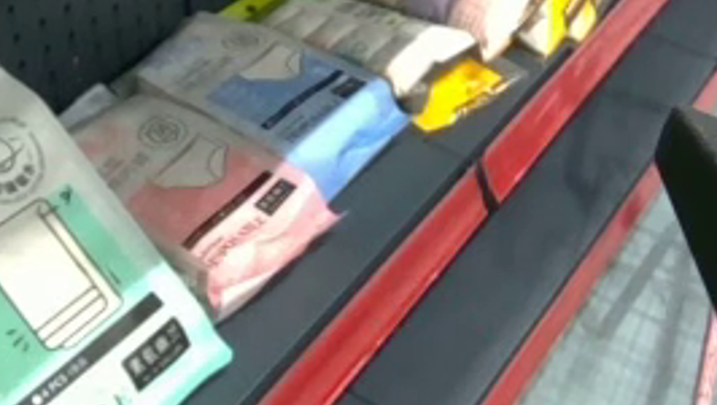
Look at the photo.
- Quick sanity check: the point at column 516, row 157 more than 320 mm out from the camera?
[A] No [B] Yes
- [B]
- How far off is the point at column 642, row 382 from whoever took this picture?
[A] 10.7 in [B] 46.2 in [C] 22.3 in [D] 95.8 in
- [B]
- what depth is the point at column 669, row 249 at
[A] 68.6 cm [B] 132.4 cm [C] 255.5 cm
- [B]
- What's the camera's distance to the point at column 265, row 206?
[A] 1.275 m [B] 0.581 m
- [B]
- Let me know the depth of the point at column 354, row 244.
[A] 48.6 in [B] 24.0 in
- [B]
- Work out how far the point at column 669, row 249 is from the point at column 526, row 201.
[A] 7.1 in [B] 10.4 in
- [B]
